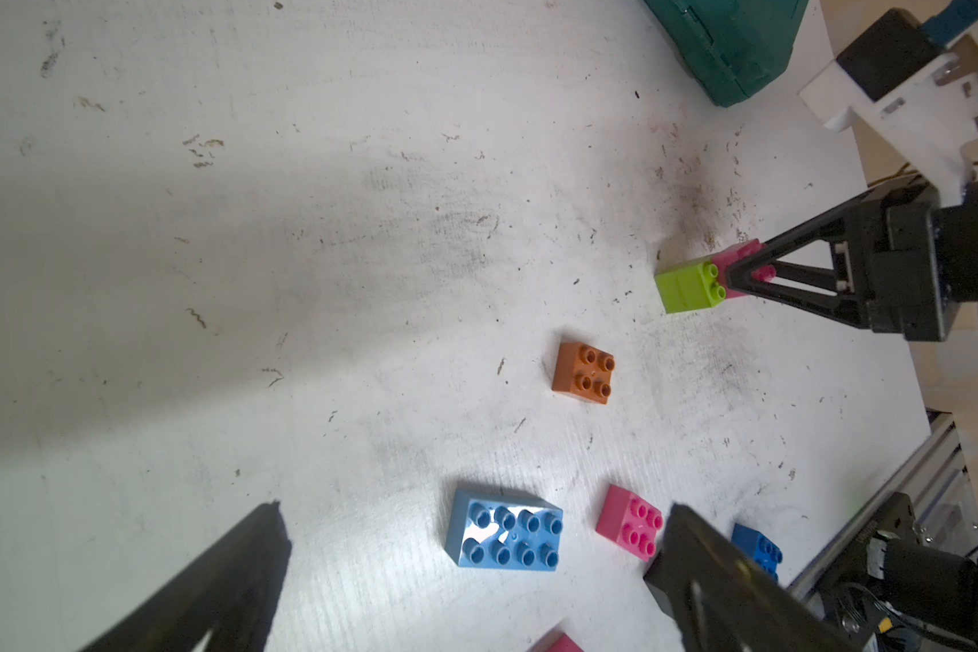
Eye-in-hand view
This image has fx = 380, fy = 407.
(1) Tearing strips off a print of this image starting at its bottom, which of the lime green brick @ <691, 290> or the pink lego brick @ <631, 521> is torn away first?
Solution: The pink lego brick.
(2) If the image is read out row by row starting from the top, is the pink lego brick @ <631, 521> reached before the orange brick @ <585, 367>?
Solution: No.
